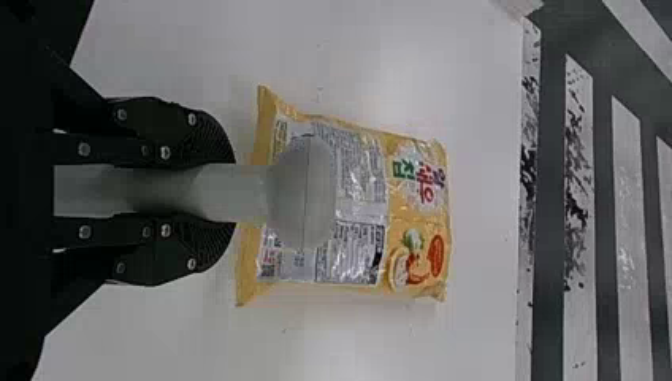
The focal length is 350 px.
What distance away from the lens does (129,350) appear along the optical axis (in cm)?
25.7

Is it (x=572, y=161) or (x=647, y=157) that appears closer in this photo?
(x=572, y=161)

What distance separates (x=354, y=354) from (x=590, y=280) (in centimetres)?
247.5

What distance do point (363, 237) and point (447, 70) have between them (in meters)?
0.320

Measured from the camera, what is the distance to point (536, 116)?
2091 mm

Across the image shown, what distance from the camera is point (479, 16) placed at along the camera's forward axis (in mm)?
568

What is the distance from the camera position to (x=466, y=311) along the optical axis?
46.1 cm

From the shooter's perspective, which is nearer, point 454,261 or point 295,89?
point 295,89

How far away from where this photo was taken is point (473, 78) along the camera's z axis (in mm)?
536

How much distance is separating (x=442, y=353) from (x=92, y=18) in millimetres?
496

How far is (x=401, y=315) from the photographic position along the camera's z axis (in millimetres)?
402

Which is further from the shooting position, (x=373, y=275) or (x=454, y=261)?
(x=454, y=261)

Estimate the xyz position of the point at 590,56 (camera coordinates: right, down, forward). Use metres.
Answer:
(1.925, -1.026, 2.638)

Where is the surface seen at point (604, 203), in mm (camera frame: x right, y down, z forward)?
(1896, 108, 2458)

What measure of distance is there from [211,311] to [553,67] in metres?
2.690

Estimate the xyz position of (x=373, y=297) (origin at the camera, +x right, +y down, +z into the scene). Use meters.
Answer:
(0.036, 0.121, 0.384)

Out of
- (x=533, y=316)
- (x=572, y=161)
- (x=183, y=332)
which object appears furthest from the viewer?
(x=572, y=161)

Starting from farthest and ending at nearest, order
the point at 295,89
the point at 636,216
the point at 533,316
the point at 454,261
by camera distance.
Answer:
the point at 636,216
the point at 533,316
the point at 454,261
the point at 295,89

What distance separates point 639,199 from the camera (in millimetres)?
2808

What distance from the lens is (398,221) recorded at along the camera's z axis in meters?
0.339

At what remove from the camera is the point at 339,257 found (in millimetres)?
306

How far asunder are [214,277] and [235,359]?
7.4 centimetres

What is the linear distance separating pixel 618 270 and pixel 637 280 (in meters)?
0.332
